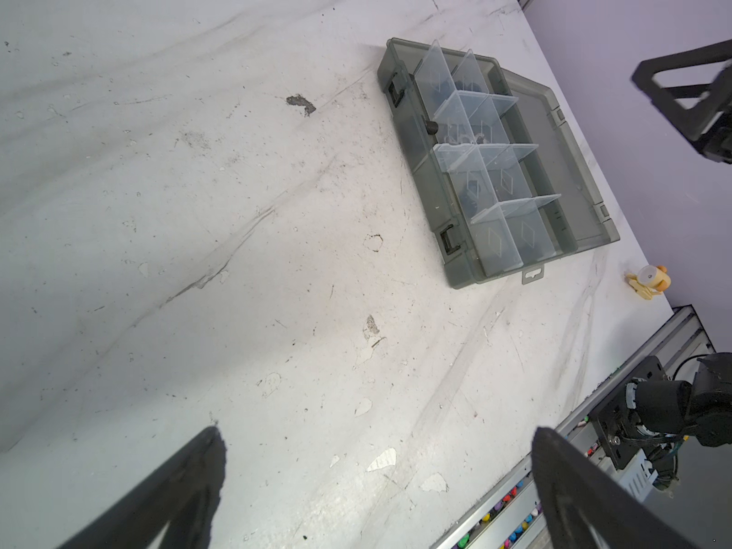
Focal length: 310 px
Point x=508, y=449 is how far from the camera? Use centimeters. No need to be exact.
33 centimeters.
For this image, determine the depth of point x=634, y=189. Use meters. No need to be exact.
0.59 meters.
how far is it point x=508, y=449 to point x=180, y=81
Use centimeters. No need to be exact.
48 centimeters.
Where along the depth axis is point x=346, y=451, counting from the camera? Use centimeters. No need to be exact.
27 centimeters.
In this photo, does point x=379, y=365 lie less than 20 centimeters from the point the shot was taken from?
No.
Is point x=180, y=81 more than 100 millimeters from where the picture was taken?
Yes.
